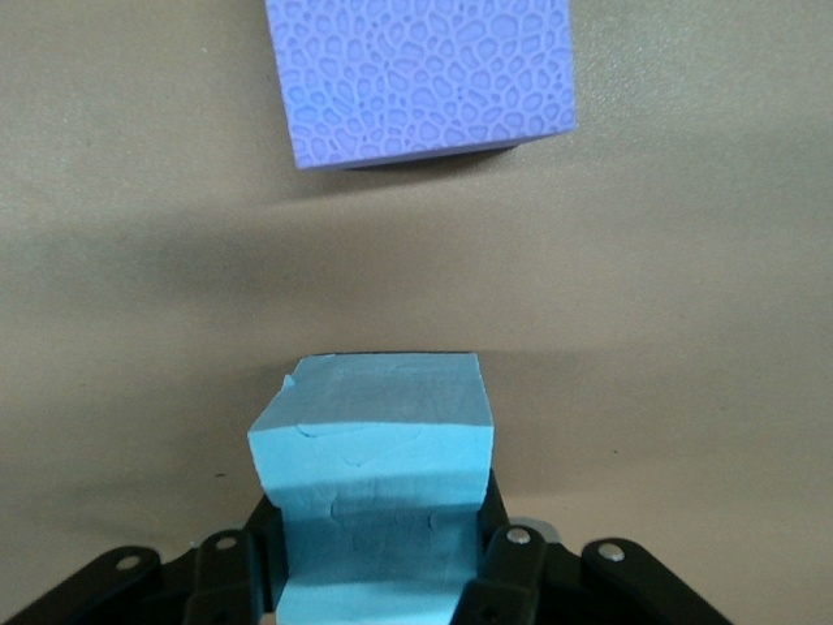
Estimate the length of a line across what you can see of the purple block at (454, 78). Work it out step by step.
Actual span ≈ 5.3 cm
Endpoints: (281, 84), (571, 75)
Span in the image = √((571 − 281)² + (84 − 75)²) = 290 px
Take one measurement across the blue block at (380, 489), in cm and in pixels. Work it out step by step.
Actual span ≈ 5.6 cm
Endpoints: (264, 489), (484, 489)
Span in the image = 484 − 264 = 220 px
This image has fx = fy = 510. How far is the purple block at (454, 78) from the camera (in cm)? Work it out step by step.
Depth = focal length × actual span / span in the image = 510 × 5.3 / 290 = 9.3 cm
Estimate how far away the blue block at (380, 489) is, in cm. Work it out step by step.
Depth = focal length × actual span / span in the image = 510 × 5.6 / 220 = 13.0 cm
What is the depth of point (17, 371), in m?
0.17
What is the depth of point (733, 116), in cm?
15.2
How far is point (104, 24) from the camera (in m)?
0.14
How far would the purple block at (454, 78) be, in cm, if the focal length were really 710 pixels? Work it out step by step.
Depth = focal length × actual span / span in the image = 710 × 5.3 / 290 = 13.0 cm
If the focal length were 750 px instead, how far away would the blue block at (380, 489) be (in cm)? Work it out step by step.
Depth = focal length × actual span / span in the image = 750 × 5.6 / 220 = 19.1 cm
